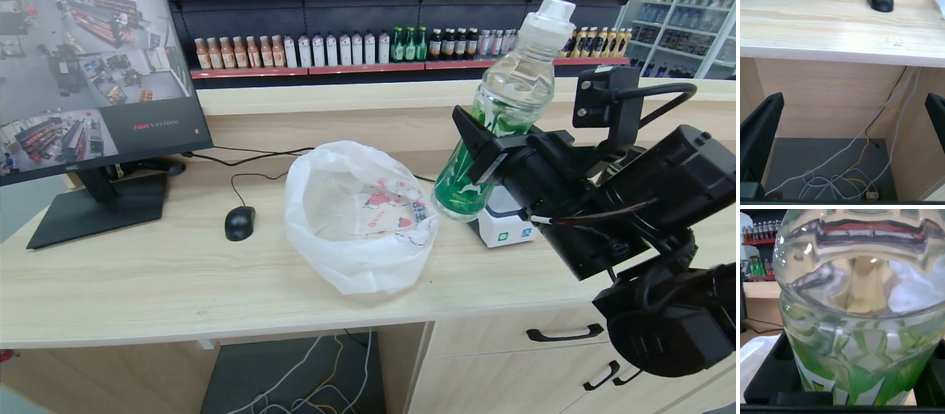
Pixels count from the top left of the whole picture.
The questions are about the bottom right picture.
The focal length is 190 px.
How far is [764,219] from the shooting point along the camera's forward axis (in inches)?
76.51

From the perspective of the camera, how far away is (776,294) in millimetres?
509

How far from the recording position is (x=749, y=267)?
80.49 inches

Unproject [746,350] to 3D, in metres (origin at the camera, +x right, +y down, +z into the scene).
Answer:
(-0.155, 0.062, 0.299)

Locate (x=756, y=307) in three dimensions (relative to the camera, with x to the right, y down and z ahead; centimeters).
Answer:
(-31.0, -1.5, 67.1)

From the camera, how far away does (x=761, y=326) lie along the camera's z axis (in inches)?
27.47

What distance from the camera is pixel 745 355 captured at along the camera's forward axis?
29.1 cm

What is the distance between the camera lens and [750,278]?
2.053 meters

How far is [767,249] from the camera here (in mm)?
2077

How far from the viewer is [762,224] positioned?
1.928 metres

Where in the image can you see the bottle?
(868, 323)
